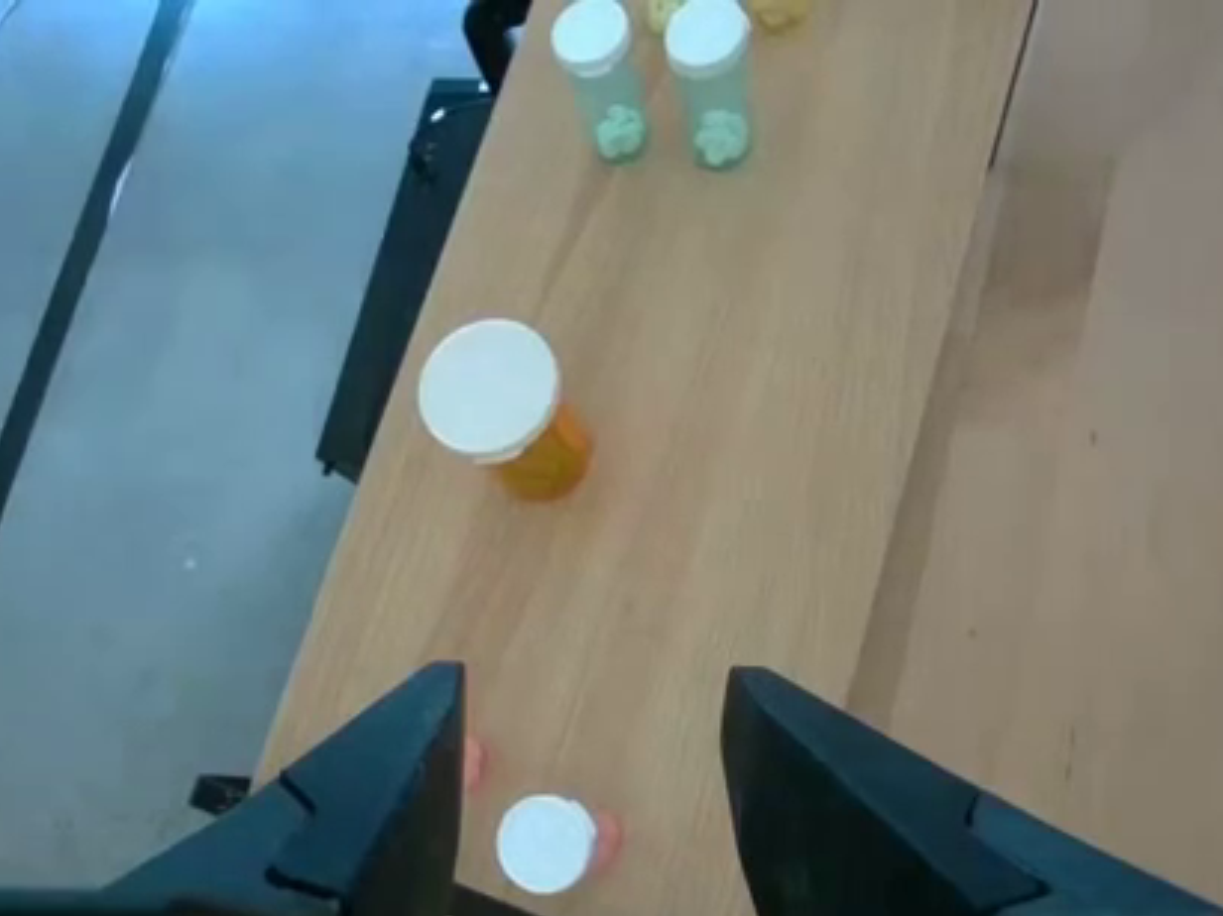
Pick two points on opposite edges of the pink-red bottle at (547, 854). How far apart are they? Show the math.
Physical span ~ 2.9 cm
Edge pixels: (528, 893), (575, 800)
Apparent span = sqrt((575 - 528)**2 + (893 - 800)**2) = 104 px
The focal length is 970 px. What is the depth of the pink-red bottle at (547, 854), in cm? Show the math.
Depth = focal length * physical span / apparent span = 970 * 2.9 / 104 = 27.0 cm
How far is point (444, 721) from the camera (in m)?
0.087
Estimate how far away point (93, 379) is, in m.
1.601
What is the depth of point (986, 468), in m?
0.455
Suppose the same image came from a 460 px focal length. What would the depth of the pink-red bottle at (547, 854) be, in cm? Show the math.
Depth = focal length * physical span / apparent span = 460 * 2.9 / 104 = 12.8 cm
